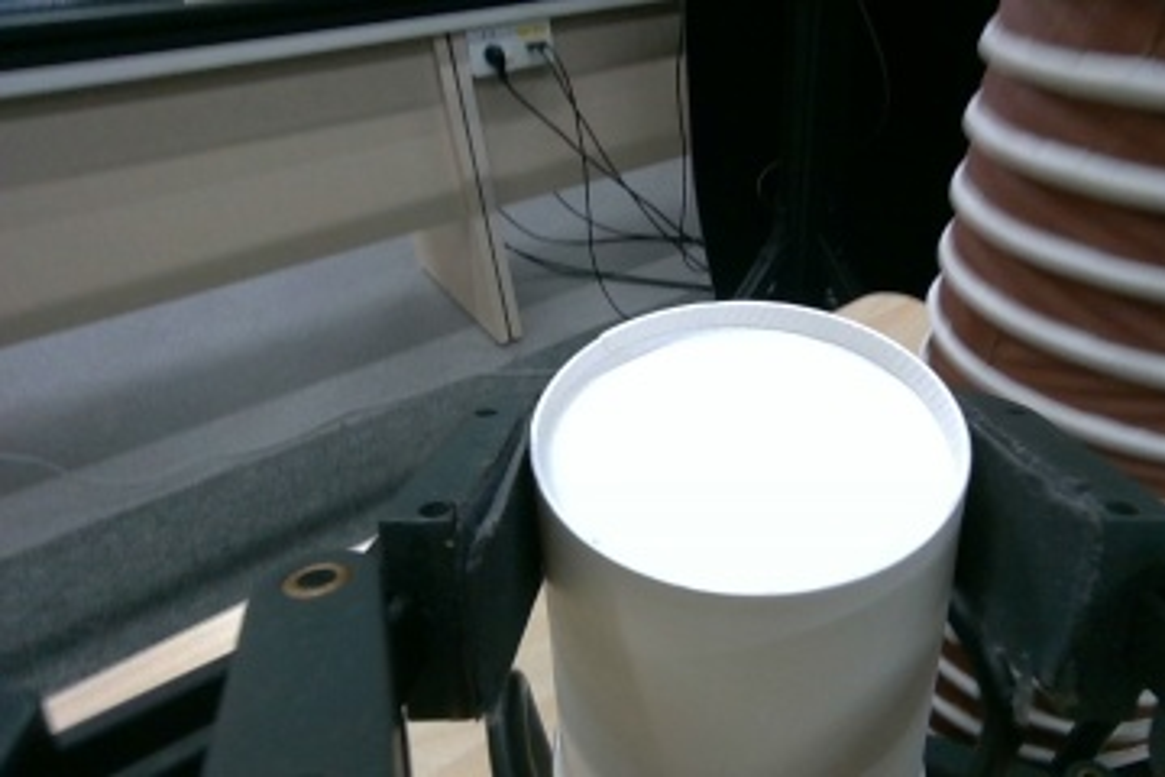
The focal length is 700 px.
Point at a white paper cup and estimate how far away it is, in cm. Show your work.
Location: (749, 435)
Endpoints: (545, 539), (956, 539)
Apparent size = 956 − 545 = 411 px
Physical size ≈ 4.8 cm
Depth = focal length × physical size / apparent size = 700 × 4.8 / 411 = 8.2 cm
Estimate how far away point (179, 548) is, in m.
1.209
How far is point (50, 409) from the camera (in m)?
1.528
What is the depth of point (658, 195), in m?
1.810
